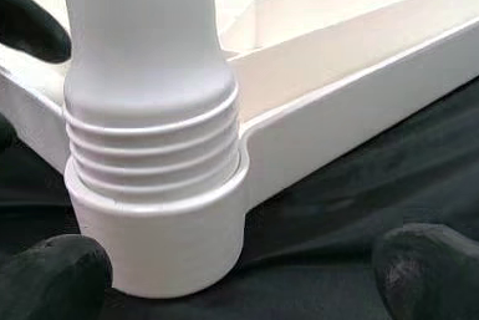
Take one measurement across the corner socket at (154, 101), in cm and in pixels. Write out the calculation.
Physical size ≈ 4.7 cm
Opposite edges: (65, 106), (238, 97)
Apparent size = √((238 - 65)² + (106 - 97)²) = 173 px
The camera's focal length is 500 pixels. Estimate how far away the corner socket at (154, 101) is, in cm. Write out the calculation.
Depth = focal length × physical size / apparent size = 500 × 4.7 / 173 = 13.6 cm
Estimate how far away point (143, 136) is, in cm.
12.7
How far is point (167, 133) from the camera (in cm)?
12.8
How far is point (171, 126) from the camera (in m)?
0.127
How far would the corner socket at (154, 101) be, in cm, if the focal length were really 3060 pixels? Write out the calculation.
Depth = focal length × physical size / apparent size = 3060 × 4.7 / 173 = 83.1 cm
